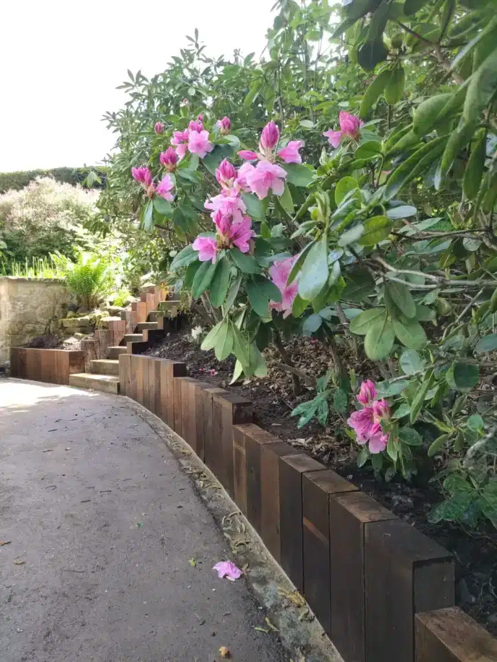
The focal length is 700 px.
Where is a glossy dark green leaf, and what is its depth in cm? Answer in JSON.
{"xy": [314, 270], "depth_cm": 114.5}
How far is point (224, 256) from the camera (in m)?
1.492
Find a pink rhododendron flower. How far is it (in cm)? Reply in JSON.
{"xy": [283, 285], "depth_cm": 153.6}
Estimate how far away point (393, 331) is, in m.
1.335
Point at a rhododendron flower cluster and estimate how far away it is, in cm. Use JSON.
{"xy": [226, 217], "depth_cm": 147.1}
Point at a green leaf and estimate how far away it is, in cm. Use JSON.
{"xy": [475, 169], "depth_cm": 102.4}
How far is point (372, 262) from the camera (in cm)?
139.2
